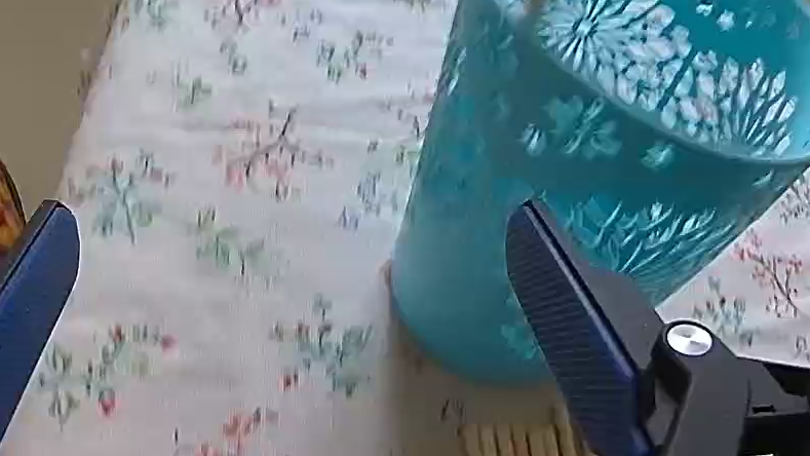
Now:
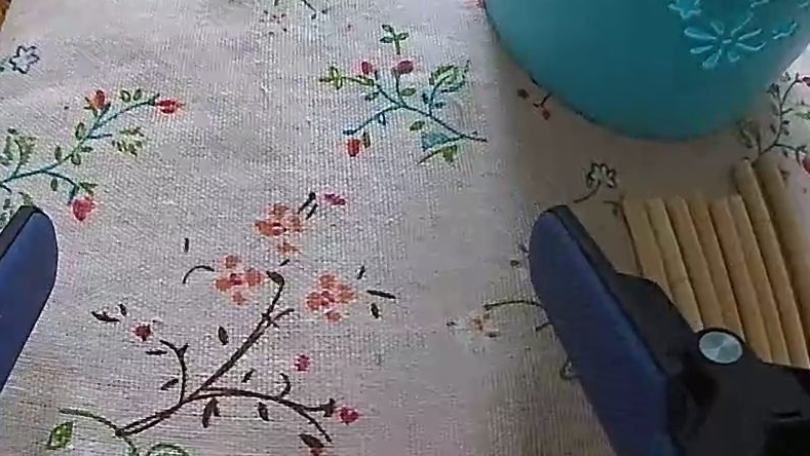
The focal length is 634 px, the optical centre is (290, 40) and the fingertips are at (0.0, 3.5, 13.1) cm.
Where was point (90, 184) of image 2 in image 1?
[113, 389]
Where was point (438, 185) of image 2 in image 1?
[339, 410]
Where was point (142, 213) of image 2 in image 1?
[147, 412]
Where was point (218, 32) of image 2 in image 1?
[200, 291]
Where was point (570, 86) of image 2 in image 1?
[438, 347]
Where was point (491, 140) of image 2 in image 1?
[378, 383]
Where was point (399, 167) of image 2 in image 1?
[315, 397]
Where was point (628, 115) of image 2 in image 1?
[477, 368]
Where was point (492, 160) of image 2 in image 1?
[377, 397]
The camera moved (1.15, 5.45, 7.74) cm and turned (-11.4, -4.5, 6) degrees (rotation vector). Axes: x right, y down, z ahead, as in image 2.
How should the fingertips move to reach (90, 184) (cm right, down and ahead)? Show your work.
Match in image 1: (113, 389)
Lens distortion: too large to triangulate
Depth ~ 14.1 cm
Right of the camera ~ -4.7 cm
Down from the camera ~ 3.4 cm
From the fingertips = (right, down, depth) - fingertips = (-4.7, 3.4, 14.1) - (0.0, 3.5, 13.1) = (-4.7, -0.1, 1.0) cm
If I closed now, would that point be between the fingertips? maybe
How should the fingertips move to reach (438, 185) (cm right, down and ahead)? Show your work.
Match in image 1: (339, 410)
Lens distortion: too large to triangulate
Depth ~ 14.3 cm
Right of the camera ~ 3.5 cm
Down from the camera ~ 3.4 cm
From the fingertips = (right, down, depth) - fingertips = (3.5, 3.4, 14.3) - (0.0, 3.5, 13.1) = (3.5, -0.1, 1.2) cm
If I closed now, would that point be between the fingertips? maybe
